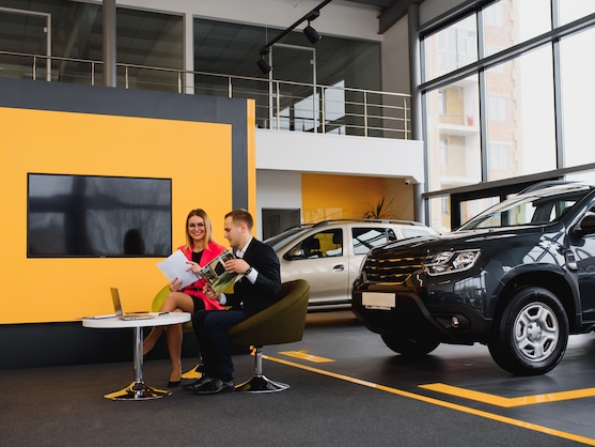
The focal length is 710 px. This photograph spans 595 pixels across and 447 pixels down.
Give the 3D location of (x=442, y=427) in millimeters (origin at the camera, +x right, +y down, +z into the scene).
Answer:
(756, 1059, 3695)

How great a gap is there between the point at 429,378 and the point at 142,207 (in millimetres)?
3164

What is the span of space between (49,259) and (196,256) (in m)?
1.67

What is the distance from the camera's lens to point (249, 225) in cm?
499

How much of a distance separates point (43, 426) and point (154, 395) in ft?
3.11

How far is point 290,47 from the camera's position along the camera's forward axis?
16037 mm

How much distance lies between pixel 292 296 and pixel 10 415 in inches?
74.5

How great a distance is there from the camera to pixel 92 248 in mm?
6600

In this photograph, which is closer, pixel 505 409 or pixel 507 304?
pixel 505 409

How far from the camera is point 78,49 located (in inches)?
542

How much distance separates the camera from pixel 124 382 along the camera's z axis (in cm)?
548

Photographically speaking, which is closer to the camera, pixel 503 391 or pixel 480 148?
pixel 503 391

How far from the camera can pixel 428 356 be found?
20.9ft

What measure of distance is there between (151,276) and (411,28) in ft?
34.9

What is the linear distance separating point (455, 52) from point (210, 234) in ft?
34.6

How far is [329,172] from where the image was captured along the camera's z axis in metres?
13.9

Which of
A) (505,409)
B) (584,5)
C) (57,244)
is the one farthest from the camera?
(584,5)

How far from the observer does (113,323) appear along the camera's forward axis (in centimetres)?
447

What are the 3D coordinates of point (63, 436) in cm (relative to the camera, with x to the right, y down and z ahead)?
(-121, 111, 372)

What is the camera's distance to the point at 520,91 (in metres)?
13.1

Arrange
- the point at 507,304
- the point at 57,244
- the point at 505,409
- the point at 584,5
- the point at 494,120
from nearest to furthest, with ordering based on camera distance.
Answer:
the point at 505,409 → the point at 507,304 → the point at 57,244 → the point at 584,5 → the point at 494,120

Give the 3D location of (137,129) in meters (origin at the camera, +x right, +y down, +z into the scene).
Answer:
(-1.53, -0.89, 6.81)

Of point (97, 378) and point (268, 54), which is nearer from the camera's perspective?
point (97, 378)
